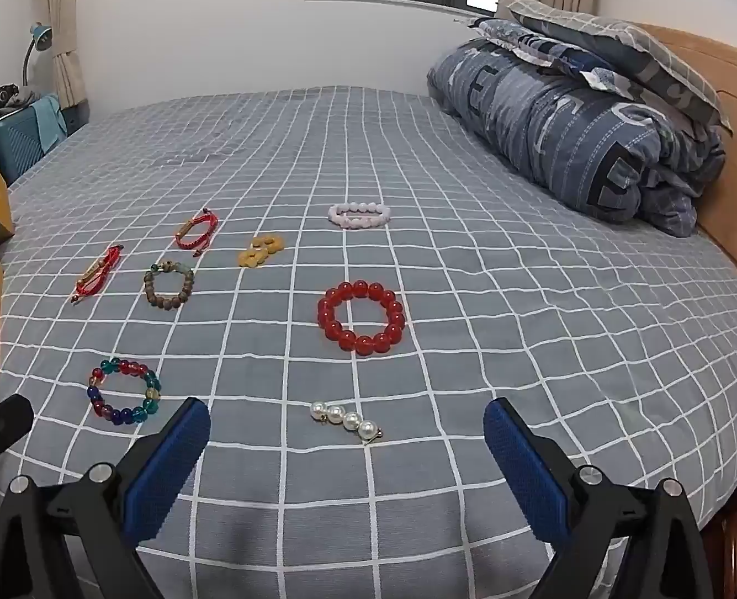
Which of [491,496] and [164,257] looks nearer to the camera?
[491,496]

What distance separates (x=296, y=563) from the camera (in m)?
0.131

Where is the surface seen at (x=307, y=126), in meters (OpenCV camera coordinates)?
(-0.159, -0.467, 0.822)

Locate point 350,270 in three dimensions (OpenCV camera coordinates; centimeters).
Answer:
(-1.7, -2.8, 32.2)

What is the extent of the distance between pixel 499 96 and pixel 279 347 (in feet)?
2.482

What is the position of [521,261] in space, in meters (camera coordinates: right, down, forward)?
(0.175, -0.044, 0.358)

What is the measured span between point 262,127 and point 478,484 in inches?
36.54

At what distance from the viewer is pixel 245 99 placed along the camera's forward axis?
976mm

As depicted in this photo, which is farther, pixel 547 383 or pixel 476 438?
pixel 547 383

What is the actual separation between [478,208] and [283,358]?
364 millimetres

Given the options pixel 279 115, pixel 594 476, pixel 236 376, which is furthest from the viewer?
pixel 279 115

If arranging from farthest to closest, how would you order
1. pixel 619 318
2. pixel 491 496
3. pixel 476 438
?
pixel 619 318 → pixel 476 438 → pixel 491 496

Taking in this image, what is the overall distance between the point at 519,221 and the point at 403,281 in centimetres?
23.9

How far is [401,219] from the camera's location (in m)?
0.415

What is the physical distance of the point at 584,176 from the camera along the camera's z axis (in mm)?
474

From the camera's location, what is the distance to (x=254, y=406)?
0.203 m

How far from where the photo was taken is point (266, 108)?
0.920 m

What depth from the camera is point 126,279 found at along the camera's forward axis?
11.17 inches

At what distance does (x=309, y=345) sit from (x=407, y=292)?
0.104 meters

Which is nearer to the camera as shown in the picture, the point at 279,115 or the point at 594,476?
the point at 594,476

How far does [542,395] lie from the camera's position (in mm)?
227

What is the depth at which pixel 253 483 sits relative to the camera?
162mm

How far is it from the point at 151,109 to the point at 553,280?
134.9 cm
